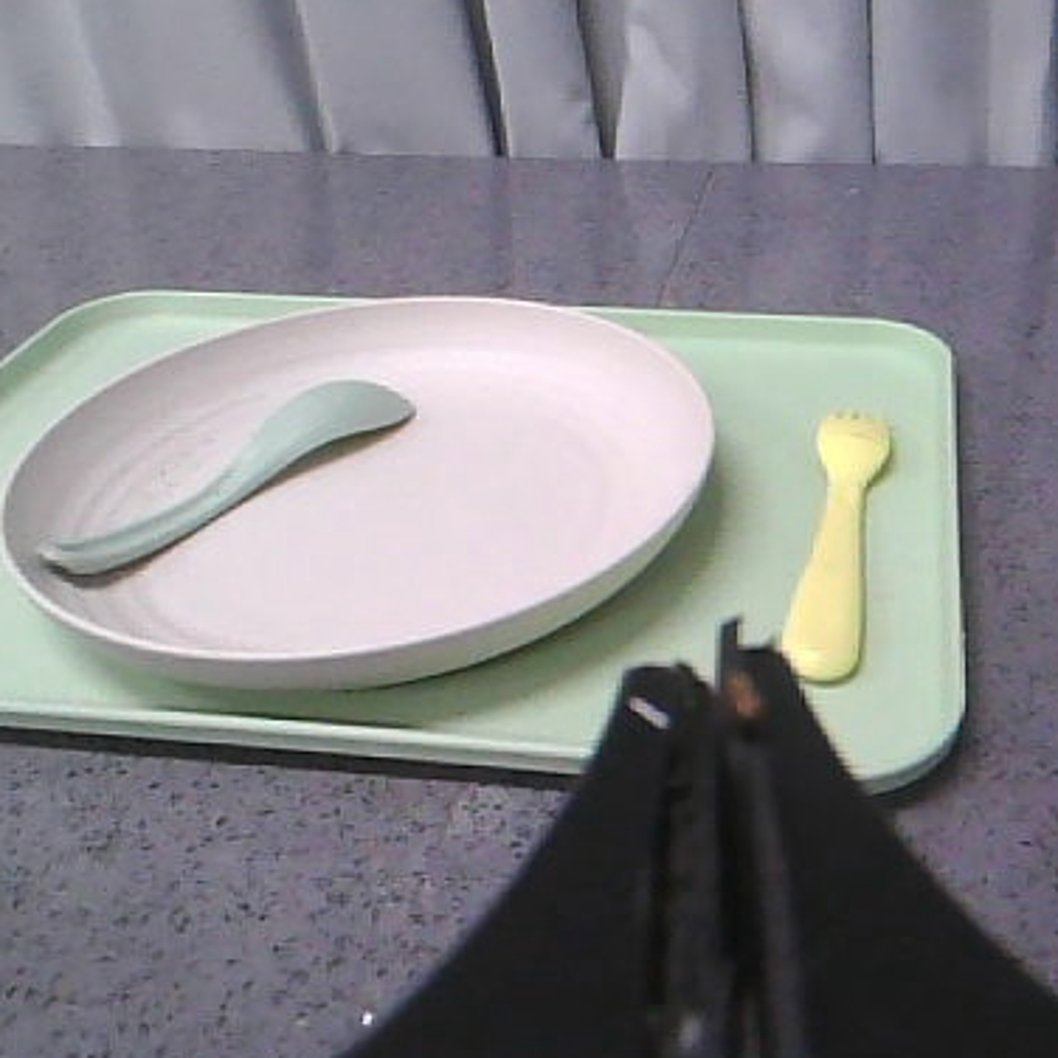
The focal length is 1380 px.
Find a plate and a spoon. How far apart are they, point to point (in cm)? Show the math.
Plate: pixel (451, 538), depth: about 45.2 cm
Spoon: pixel (333, 412), depth: about 50.1 cm
Difference in the image plane: about 6.5 cm
Depth difference = 50.1 - 45.2 = 4.9 cm
Distance = sqrt(difference in the image plane^2 + depth difference^2) = sqrt(6.5^2 + 4.9^2) = 8.1 cm
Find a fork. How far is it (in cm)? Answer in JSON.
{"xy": [820, 642], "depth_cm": 39.3}
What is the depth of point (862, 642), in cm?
40.0
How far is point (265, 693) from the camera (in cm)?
38.6
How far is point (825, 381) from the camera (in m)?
0.545
